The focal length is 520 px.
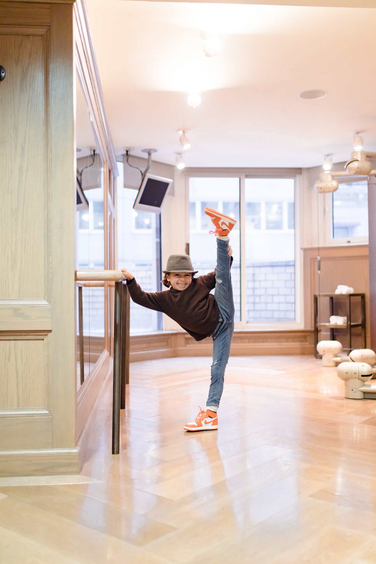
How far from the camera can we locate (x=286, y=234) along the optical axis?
701 centimetres

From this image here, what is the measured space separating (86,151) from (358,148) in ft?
11.0

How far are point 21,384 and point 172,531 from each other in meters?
0.96

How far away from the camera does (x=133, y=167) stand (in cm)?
624

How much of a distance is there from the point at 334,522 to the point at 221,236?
1468 mm

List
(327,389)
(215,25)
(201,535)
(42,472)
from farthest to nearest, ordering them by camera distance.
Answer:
(327,389) → (215,25) → (42,472) → (201,535)

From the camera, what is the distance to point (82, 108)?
2.78 m

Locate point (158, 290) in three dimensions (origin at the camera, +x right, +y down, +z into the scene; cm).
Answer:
(-39, 11, 675)

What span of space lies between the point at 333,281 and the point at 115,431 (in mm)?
4677

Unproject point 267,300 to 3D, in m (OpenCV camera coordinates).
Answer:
(1.08, 0.25, 6.98)

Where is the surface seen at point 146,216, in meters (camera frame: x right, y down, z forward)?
(-0.52, -0.83, 6.55)

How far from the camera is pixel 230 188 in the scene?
694 centimetres

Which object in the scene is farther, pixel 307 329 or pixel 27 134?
pixel 307 329

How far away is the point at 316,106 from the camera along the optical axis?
4516 mm

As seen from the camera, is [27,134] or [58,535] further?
[27,134]

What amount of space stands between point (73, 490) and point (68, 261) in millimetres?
936

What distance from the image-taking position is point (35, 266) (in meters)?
2.25

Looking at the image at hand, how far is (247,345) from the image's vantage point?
21.8 feet

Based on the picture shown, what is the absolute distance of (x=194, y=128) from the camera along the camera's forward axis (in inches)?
203

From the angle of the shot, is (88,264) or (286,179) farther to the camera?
(286,179)

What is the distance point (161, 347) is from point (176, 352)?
0.22 meters

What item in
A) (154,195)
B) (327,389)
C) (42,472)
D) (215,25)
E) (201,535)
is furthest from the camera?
(154,195)

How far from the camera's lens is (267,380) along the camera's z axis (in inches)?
185
